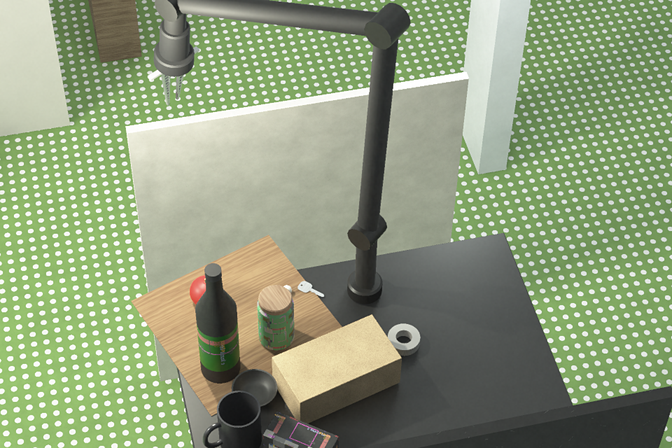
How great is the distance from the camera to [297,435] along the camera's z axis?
2737 millimetres

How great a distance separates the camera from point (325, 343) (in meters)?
2.850

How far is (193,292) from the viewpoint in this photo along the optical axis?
9.737 feet

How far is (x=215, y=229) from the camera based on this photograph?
3426mm

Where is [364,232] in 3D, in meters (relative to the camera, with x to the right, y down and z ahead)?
(0.053, 0.015, 2.855)

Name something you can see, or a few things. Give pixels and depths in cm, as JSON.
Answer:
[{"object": "jar", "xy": [276, 317], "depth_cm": 285.3}, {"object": "box", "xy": [337, 369], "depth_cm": 281.2}]

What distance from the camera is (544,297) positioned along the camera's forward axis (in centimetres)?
400.9

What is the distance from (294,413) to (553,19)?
2.251m

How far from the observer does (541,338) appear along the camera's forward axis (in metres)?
2.967

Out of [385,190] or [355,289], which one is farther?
[385,190]

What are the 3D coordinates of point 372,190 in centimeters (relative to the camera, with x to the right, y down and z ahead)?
(6.7, -6.2, 276.5)

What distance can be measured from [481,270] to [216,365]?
1.945 ft

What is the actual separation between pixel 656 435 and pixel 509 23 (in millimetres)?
1649

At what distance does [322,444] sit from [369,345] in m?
0.227

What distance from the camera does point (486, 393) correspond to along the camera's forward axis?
288.2 cm

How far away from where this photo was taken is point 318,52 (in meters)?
4.599

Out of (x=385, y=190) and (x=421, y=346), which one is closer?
(x=421, y=346)

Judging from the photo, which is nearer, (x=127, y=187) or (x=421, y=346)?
(x=421, y=346)
